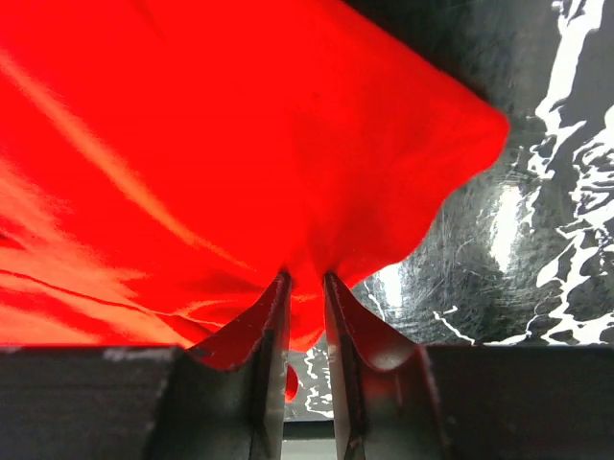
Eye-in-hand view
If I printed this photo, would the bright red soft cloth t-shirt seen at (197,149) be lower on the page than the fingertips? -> No.
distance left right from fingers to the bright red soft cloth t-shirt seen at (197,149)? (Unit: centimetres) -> 3.2 centimetres left, approximately.
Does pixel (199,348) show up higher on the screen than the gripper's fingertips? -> No.
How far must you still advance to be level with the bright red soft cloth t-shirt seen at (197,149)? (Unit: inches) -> Looks like 0.4 inches.
